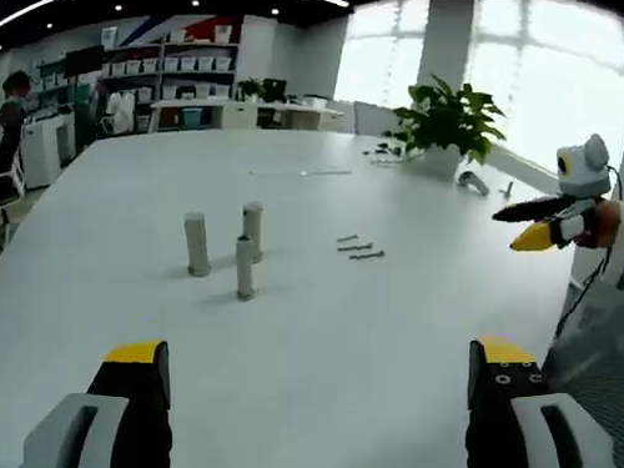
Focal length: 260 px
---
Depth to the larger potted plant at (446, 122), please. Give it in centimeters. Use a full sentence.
The larger potted plant at (446, 122) sits 75.8 cm from the camera.

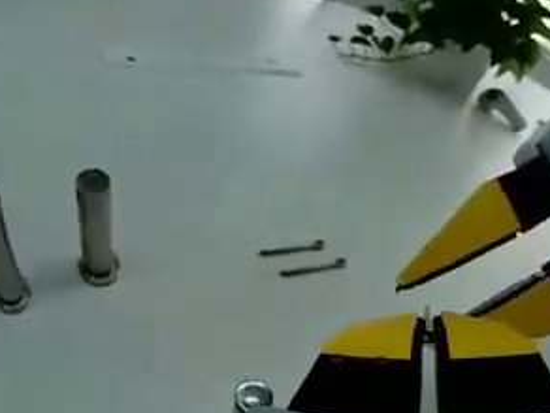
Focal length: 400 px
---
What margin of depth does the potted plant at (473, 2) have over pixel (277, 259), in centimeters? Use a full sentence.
Along the depth axis, the potted plant at (473, 2) lies beyond pixel (277, 259) by 38.7 cm.

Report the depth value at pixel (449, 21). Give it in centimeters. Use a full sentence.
The distance from the camera to pixel (449, 21) comes out to 69.3 cm.

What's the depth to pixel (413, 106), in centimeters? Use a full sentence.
Pixel (413, 106) lies at roughly 61.0 cm from the camera.

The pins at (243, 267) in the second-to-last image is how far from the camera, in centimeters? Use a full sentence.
From where the picture was taken, the pins at (243, 267) in the second-to-last image is about 22.3 cm away.

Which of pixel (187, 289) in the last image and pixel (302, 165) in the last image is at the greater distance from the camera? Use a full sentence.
Comparing how far pixel (187, 289) in the last image and pixel (302, 165) in the last image are from the camera, the farther is pixel (302, 165) in the last image.

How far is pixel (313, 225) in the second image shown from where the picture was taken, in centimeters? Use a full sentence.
The camera sees pixel (313, 225) in the second image shown at a depth of 31.4 cm.

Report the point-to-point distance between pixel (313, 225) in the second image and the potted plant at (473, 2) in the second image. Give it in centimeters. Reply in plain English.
Straight-line distance, pixel (313, 225) in the second image to the potted plant at (473, 2) in the second image: 66.3 cm.

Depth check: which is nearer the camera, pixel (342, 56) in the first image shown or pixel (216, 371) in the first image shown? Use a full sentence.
Of pixel (342, 56) in the first image shown and pixel (216, 371) in the first image shown, the camera is closer to pixel (216, 371) in the first image shown.

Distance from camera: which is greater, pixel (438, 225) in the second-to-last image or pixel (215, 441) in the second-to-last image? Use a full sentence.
Between pixel (215, 441) in the second-to-last image and pixel (438, 225) in the second-to-last image, the one that lies farther from the camera is pixel (438, 225) in the second-to-last image.

